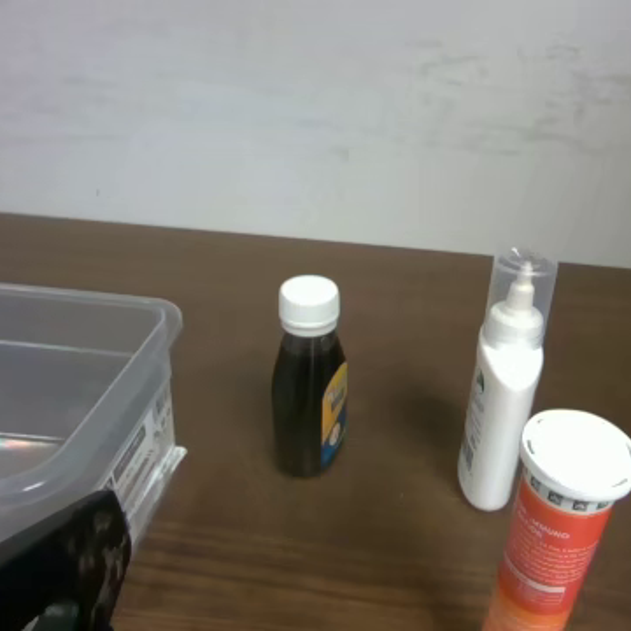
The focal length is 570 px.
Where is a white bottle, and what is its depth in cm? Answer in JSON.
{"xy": [512, 333], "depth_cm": 27.0}
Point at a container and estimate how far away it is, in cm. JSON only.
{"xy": [9, 377], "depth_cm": 31.2}
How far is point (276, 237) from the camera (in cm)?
62.6
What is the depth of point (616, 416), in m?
0.398
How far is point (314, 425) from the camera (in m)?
0.305
